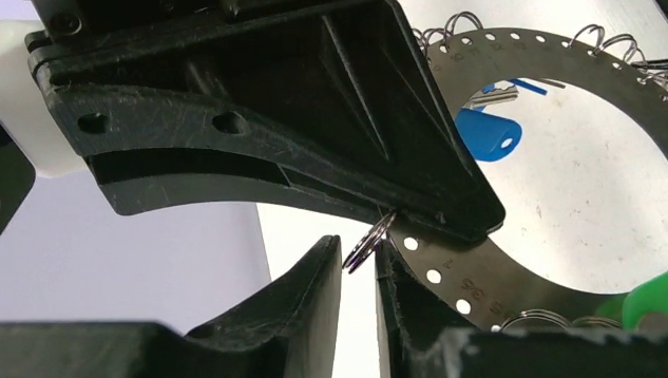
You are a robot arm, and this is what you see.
Estimate how far from the lens the surface at (585, 210) is. Measure in centimetres. No need to be exact. Answer: 36
Give the depth of the surface at (17, 60) relative to the camera. Measure in centimetres. No need to be exact. Answer: 13
Work out which of the surface at (18, 190) and the surface at (574, 161) is closer to the camera. Answer: surface at (18, 190)
In this picture, how far from the camera is the surface at (55, 38)? Measure in centimetres. No need to be exact. Answer: 12
What depth does the camera see the surface at (223, 196) at? Measure in centimetres. No need to be exact. Answer: 16
Range to the surface at (553, 218)? Measure in centimetres. No need to be exact. Answer: 38
Find the real distance, not the image one, between the surface at (18, 190) and the surface at (55, 38). Measure in centimetres. No need to be exact. Answer: 6
